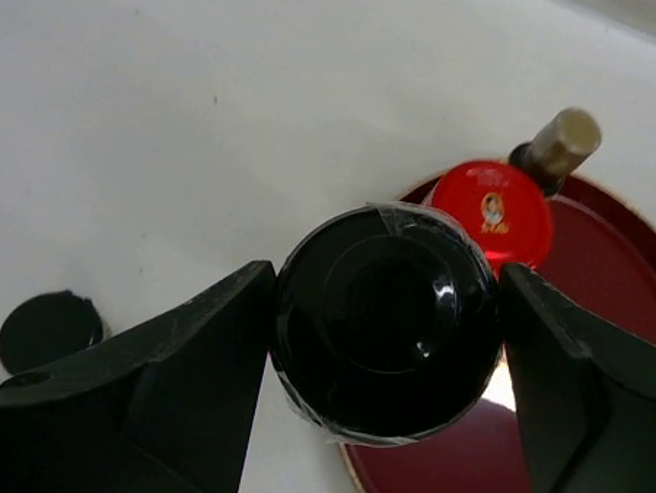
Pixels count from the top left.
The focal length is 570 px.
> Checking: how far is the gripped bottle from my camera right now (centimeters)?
~12.4 cm.
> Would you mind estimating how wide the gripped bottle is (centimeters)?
~5.2 cm.
